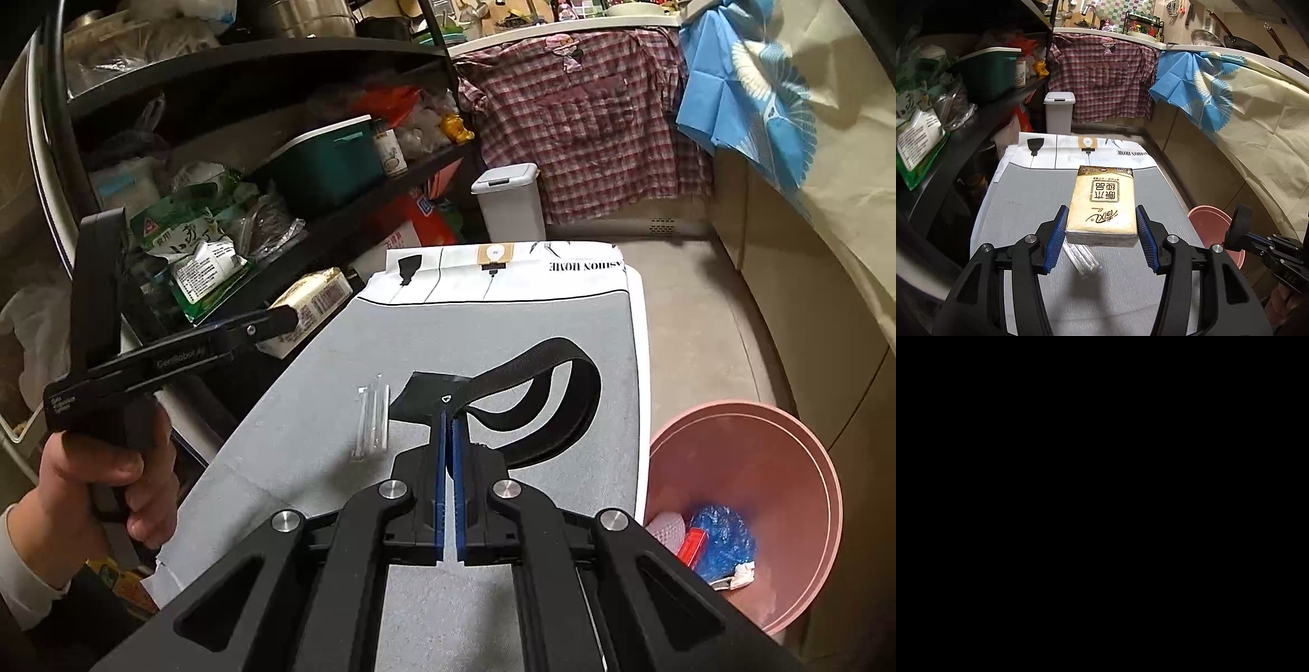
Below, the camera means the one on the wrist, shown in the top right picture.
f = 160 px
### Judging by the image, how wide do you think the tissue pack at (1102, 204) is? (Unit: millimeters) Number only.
51

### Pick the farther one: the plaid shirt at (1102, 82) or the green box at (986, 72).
plaid shirt

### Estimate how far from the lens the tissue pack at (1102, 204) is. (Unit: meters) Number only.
0.12

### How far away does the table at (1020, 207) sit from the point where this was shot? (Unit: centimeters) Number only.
29

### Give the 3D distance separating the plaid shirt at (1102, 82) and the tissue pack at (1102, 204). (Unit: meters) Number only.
1.10

